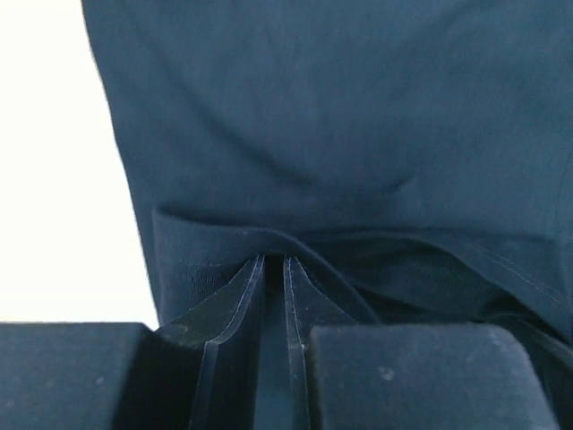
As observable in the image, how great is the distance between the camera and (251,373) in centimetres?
10.6

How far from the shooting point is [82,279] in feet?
0.56

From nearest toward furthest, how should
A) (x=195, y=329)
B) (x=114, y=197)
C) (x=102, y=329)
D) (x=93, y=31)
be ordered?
(x=102, y=329) → (x=195, y=329) → (x=93, y=31) → (x=114, y=197)

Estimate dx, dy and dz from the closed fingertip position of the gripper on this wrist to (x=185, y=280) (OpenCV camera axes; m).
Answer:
(-0.039, 0.008, 0.006)

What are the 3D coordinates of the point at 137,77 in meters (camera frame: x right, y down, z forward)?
(-0.066, -0.062, 0.152)

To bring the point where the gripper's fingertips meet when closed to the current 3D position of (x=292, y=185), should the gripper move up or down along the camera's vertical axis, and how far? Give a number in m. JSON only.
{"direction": "up", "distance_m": 0.034}

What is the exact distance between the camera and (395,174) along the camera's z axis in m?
0.17

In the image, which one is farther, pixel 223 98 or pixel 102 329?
pixel 223 98

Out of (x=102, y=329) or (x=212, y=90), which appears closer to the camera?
(x=102, y=329)

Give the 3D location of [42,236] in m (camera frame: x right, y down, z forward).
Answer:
(-0.118, 0.008, 0.166)

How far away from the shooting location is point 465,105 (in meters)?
0.17

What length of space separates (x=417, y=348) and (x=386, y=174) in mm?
146

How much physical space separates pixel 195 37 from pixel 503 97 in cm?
14.9

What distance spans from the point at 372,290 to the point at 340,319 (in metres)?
0.10

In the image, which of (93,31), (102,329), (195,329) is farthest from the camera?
(93,31)

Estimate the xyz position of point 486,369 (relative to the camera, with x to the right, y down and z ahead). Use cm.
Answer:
(1.8, 1.3, 3.1)

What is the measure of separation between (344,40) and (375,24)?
0.02 m

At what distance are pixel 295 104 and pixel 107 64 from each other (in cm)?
8.4

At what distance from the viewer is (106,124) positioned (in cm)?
16.3

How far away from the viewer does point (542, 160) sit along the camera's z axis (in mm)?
178

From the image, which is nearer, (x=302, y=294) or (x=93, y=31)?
(x=302, y=294)

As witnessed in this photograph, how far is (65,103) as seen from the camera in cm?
16.0

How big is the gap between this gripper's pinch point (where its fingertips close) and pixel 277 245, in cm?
0.8

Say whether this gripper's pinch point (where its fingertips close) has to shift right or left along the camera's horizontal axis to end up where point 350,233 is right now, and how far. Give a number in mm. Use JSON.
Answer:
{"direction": "right", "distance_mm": 36}

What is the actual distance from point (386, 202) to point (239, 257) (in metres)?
0.07

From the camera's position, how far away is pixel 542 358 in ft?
0.47

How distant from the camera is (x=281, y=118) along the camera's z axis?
15.8 centimetres
